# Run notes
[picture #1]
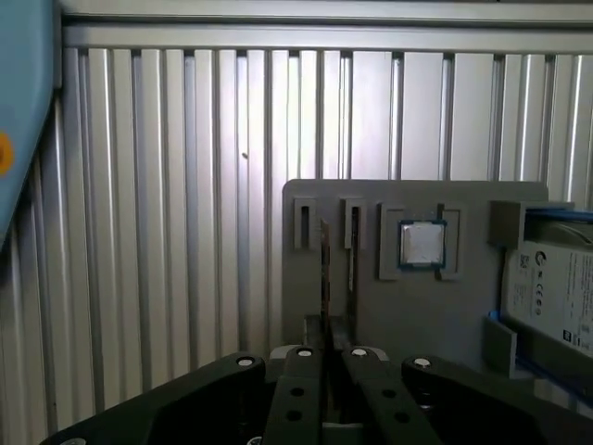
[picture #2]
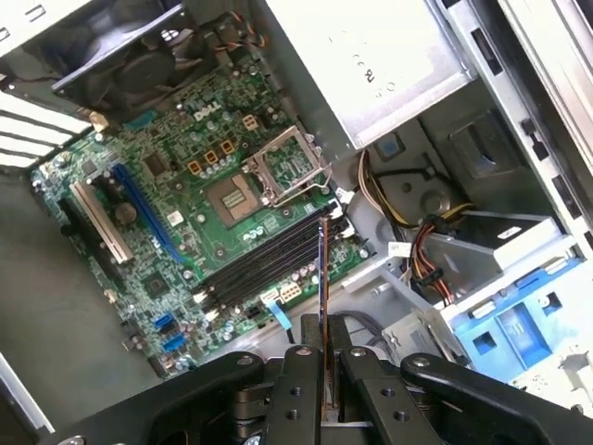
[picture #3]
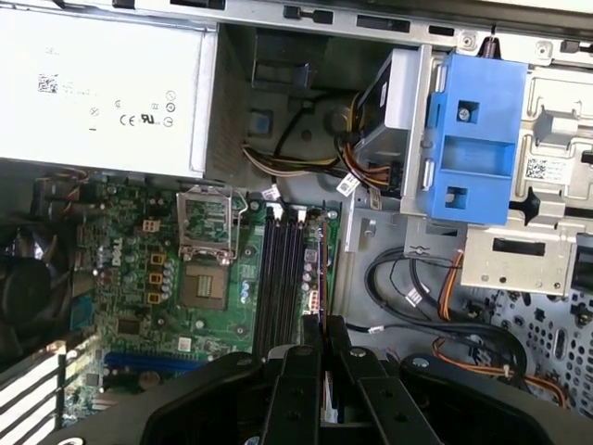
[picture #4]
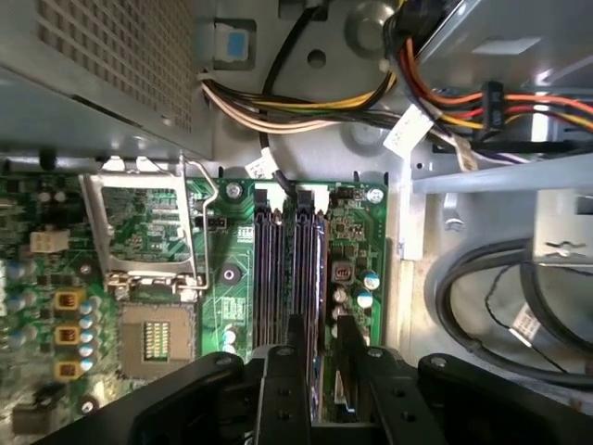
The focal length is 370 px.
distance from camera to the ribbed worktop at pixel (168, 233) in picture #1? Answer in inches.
Approx. 11.2 inches
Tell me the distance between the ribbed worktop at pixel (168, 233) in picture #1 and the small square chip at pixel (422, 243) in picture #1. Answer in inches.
Approx. 7.6 inches
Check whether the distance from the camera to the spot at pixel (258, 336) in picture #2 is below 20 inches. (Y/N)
Y
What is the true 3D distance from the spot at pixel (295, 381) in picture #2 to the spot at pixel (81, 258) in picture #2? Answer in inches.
Approx. 13.3 inches
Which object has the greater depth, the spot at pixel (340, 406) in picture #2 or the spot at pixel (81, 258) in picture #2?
The spot at pixel (81, 258) in picture #2
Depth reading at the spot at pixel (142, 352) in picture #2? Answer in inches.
Approx. 14.3 inches
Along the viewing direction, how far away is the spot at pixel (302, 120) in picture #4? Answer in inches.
Approx. 7.3 inches
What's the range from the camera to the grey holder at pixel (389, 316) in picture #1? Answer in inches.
Approx. 11.3 inches
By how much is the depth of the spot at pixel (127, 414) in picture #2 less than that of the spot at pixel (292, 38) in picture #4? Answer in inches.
4.2 inches
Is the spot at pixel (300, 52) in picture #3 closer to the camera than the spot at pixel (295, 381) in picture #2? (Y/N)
N
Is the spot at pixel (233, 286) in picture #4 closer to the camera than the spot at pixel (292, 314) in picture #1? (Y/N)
Y
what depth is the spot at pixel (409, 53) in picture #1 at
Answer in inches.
Approx. 10.8 inches
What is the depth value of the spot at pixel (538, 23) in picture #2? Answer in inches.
Approx. 7.4 inches
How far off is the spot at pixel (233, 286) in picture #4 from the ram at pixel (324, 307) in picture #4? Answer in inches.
Approx. 1.9 inches
